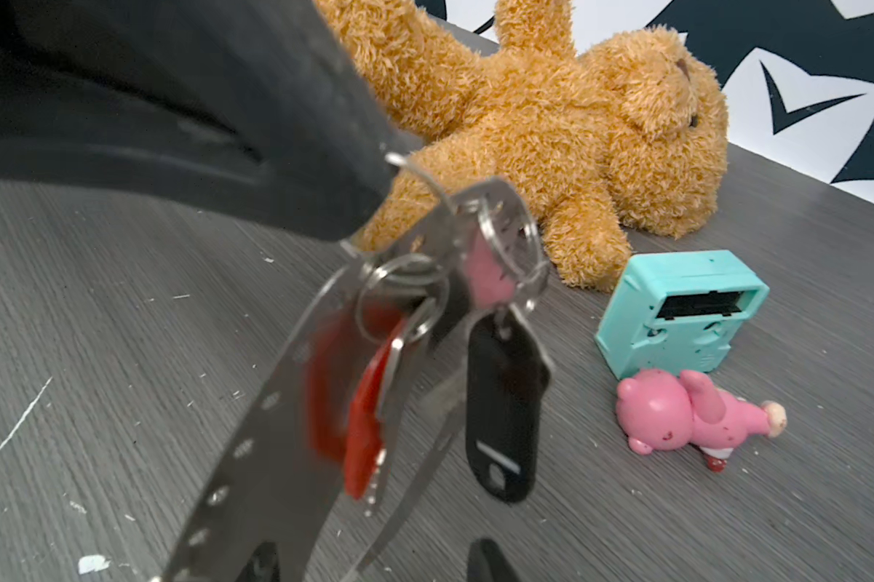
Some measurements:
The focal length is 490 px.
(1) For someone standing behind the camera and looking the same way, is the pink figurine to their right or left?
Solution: right
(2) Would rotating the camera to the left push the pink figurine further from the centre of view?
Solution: yes
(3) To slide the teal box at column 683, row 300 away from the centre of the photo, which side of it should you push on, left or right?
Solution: left
